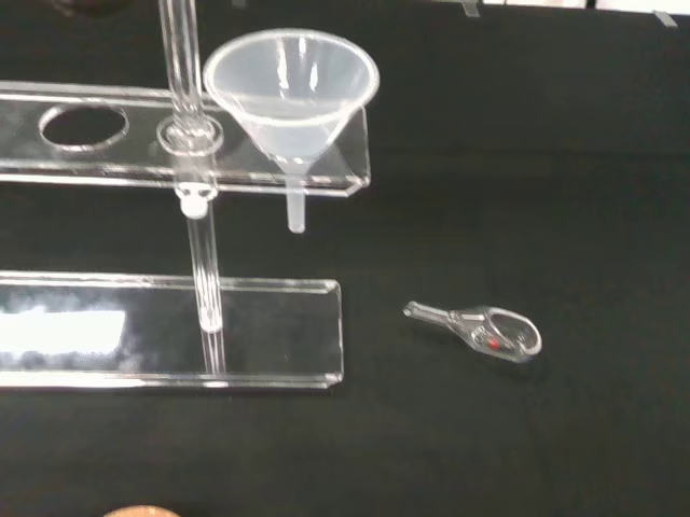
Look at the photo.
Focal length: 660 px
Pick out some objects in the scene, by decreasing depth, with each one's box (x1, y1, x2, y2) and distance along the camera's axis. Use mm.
- small clear glass scoop: [403, 302, 542, 363]; 510 mm
- clear acrylic rack: [0, 0, 370, 390]; 500 mm
- clear glass tube: [188, 198, 225, 374]; 417 mm
- clear plastic funnel: [204, 29, 380, 233]; 367 mm
- clear glass tube: [160, 0, 207, 137]; 323 mm

